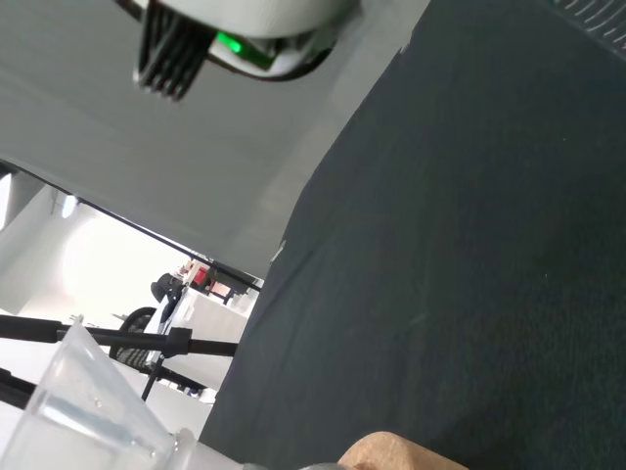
Estimate the distance between the camera and the point at (x=13, y=220). Around 653.9 cm.
Which one is farther, camera-wise: the point at (x=420, y=211) or the point at (x=230, y=393)? The point at (x=230, y=393).
How far into the scene is the funnel at (x=83, y=417), counting from the camera? Answer 'absent' if you can't see it. Around 16.0 cm.
